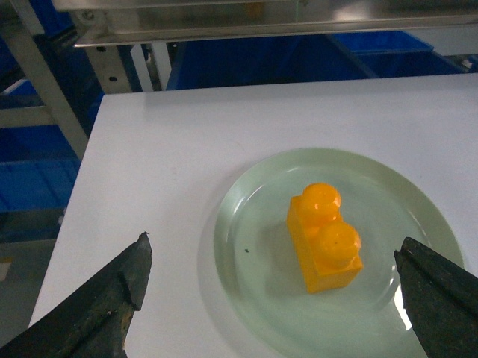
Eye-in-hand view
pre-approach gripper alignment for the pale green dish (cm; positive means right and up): (+7.0, -11.5)
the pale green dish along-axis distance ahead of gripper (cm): 5.5
